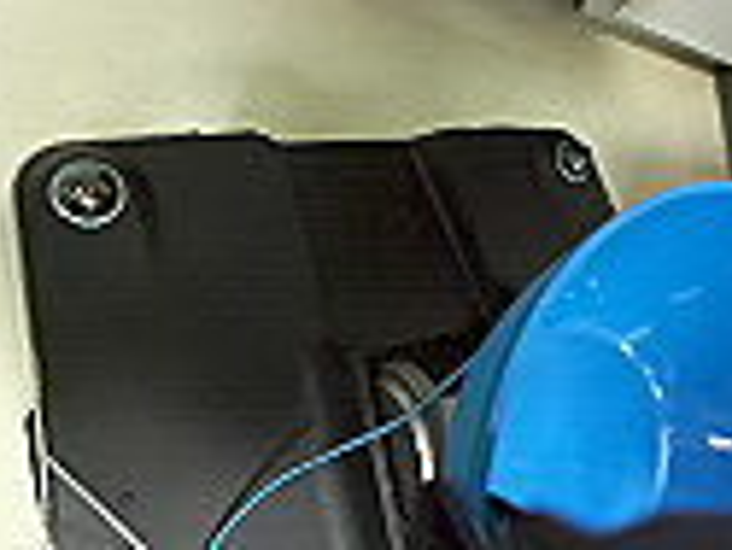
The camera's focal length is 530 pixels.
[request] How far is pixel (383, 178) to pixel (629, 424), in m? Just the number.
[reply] 0.444
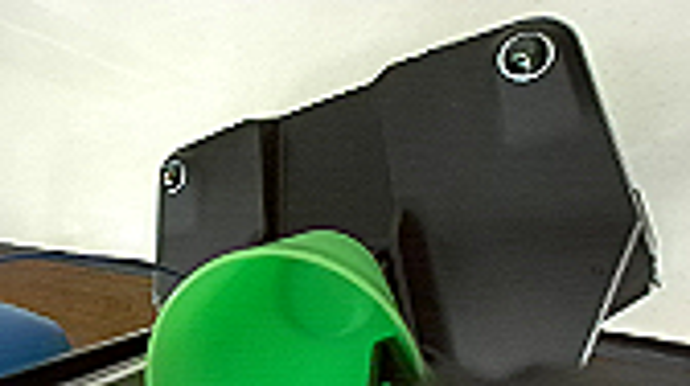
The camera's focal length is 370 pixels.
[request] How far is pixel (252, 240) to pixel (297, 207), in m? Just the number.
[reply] 0.079
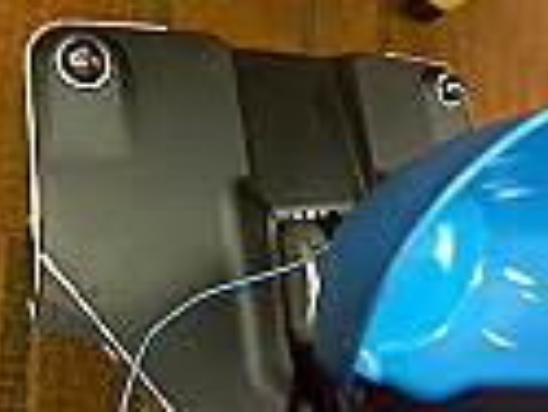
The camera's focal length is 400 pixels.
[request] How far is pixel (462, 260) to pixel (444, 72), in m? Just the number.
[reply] 0.553
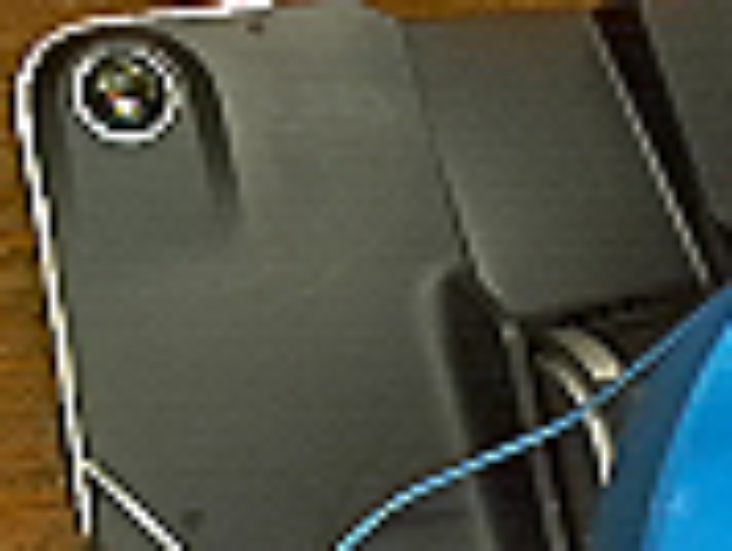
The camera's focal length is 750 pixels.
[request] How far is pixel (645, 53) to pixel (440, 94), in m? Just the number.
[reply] 0.161
